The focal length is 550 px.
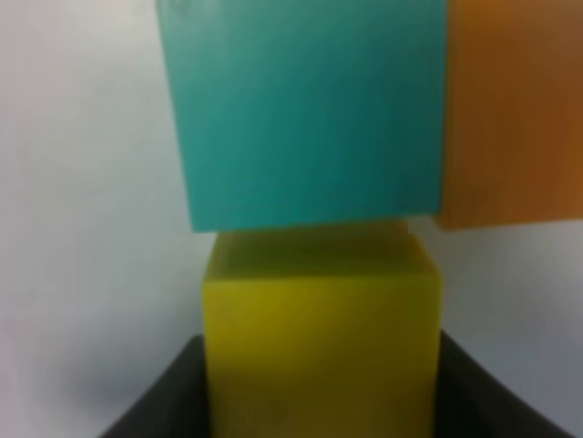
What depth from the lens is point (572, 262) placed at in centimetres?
12.9

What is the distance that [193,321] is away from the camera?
0.131m

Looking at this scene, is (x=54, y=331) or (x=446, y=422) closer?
(x=446, y=422)

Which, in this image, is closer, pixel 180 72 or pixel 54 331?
pixel 180 72

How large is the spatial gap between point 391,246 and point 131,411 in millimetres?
53

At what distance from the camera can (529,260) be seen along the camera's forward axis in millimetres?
128

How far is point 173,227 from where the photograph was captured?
124 mm

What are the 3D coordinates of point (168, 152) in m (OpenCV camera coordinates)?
(-0.026, -0.015, 0.119)

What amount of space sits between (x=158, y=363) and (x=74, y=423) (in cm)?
2.7

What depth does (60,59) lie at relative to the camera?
11.2 cm

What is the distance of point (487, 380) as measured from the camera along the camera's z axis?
9.2 cm

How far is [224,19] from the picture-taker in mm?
76

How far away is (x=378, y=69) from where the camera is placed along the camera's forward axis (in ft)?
0.259

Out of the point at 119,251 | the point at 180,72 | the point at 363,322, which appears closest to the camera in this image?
the point at 180,72

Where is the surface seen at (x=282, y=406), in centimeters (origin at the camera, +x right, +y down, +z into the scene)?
(-0.1, 3.4, 10.3)

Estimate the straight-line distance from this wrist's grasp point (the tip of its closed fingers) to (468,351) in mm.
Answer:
42

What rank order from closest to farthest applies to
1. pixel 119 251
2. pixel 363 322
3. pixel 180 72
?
pixel 180 72
pixel 363 322
pixel 119 251

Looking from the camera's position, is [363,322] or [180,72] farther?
[363,322]

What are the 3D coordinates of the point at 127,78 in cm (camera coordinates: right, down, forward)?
(-3.3, -3.0, 11.4)

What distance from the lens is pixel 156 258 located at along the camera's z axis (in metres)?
0.126

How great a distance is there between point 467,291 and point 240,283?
6.1cm

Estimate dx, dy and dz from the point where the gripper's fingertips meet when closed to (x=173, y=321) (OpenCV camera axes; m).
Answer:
(-0.032, -0.007, 0.012)

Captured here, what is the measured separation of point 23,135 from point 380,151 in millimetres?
77

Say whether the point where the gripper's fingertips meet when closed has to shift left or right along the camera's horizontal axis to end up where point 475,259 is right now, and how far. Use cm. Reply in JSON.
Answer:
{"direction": "right", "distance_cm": 3.8}

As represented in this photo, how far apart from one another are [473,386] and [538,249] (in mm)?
50

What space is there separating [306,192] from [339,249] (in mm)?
23
